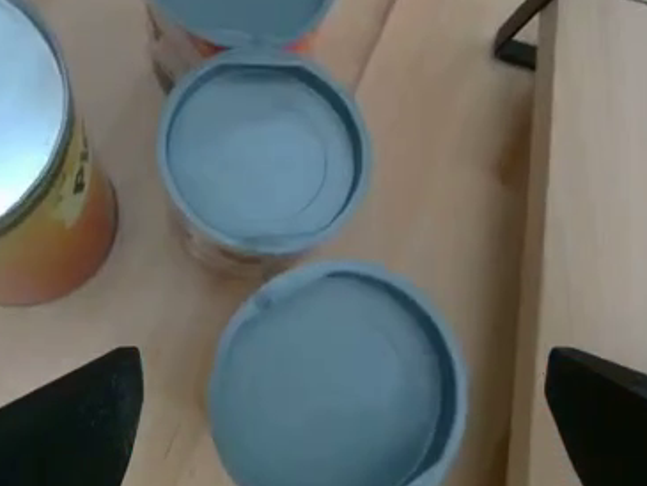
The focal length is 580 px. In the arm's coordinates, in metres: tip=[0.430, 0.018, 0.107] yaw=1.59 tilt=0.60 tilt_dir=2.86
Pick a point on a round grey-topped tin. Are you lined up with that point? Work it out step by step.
Round grey-topped tin: at (335, 387)
Going straight down, the gripper lands at: (312, 373)
Error right in the picture ≈ 0.007 m
Error up in the picture ≈ -0.003 m
Picture right, in the arm's axes = (cos(yaw), sin(yaw)) = (cos(1.59), sin(1.59)) = (-0.019, 1.000)
Picture up, in the arm's axes = (-sin(yaw), cos(yaw)) = (-1.000, -0.019)
Move = error right × picture right + error up × picture up = 0.007 × (-0.019, 1.000) + (-0.003) × (-1.000, -0.019) = (0.003, 0.007) m
New position = tip + move = (0.430, 0.018) + (0.003, 0.007) = (0.433, 0.025) m
Length of the move = √(0.003² + 0.007²) = 0.008 m
Lined up (within 0.02 m)? 0.008 < 0.02, so yes
